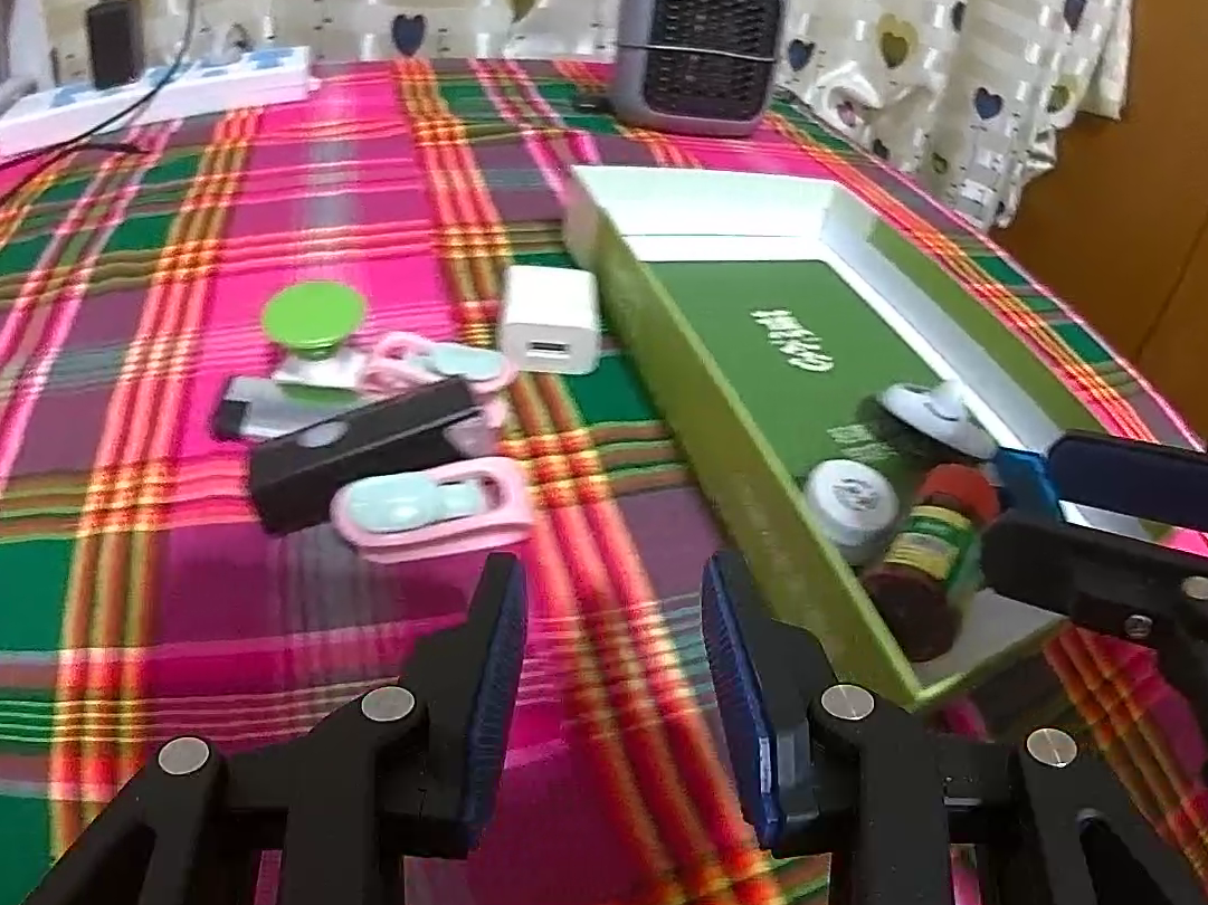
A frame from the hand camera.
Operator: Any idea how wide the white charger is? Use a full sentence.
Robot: Width-wise, the white charger comes in at 3.3 cm.
